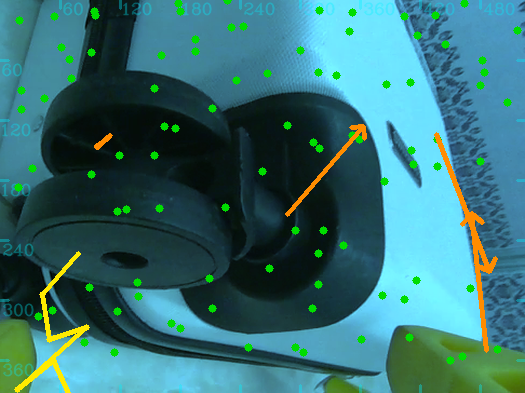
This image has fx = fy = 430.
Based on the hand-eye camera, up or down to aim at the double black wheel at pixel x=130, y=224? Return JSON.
{"value": "up"}

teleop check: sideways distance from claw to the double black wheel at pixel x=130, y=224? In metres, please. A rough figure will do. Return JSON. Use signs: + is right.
{"right_m": -0.02}

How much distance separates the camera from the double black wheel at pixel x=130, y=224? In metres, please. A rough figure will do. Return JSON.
{"value_m": 0.10}

